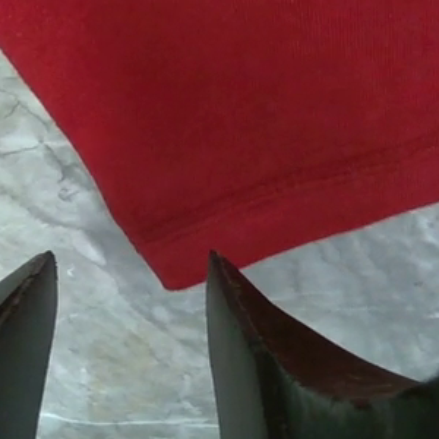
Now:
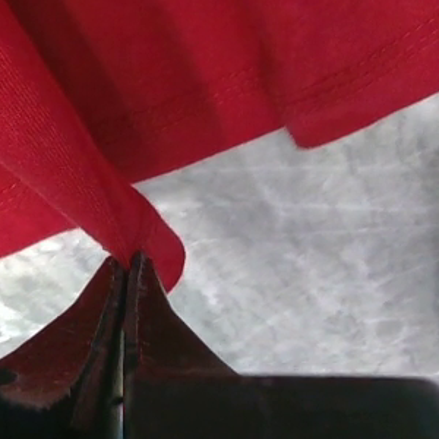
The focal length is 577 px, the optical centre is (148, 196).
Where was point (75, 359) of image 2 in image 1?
on the gripper
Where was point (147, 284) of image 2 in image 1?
on the gripper
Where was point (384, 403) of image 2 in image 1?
on the gripper
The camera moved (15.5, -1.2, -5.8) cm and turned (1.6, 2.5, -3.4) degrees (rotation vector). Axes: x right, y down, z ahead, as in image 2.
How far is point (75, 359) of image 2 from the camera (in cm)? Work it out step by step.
Match in image 1: it moves with the camera, so can't triangulate
Depth by eye: about 8.1 cm
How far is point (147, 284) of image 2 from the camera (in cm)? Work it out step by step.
Match in image 1: it moves with the camera, so can't triangulate
Depth by eye: about 11.9 cm
